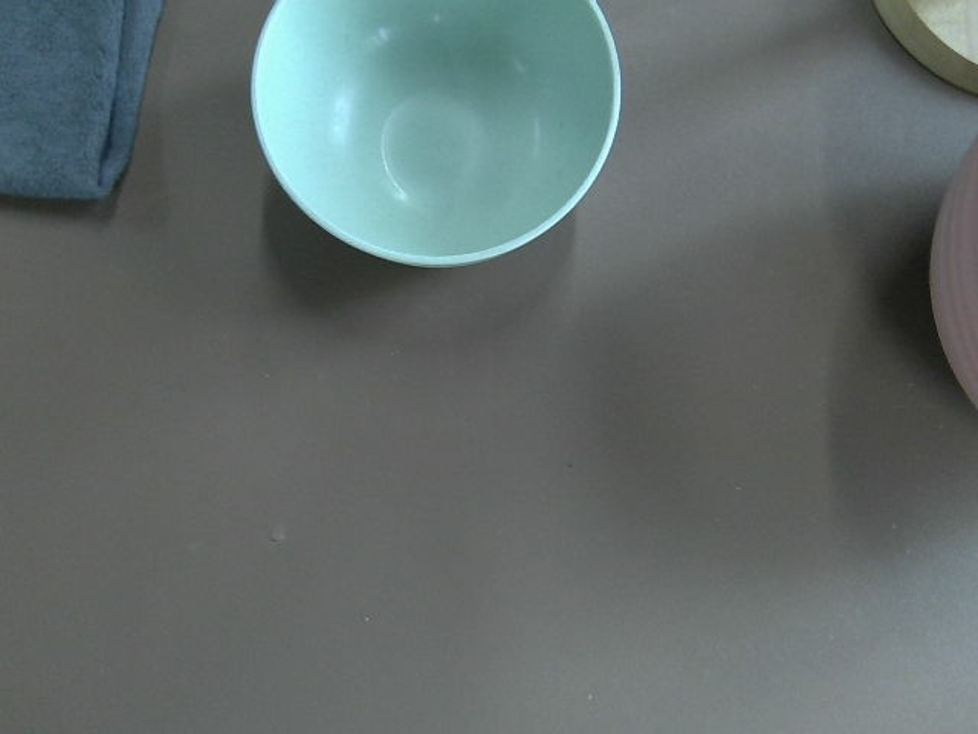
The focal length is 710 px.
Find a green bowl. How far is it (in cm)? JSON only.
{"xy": [436, 130], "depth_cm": 30.6}
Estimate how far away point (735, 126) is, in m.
0.317
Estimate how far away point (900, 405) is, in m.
0.305
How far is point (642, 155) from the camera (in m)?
0.315
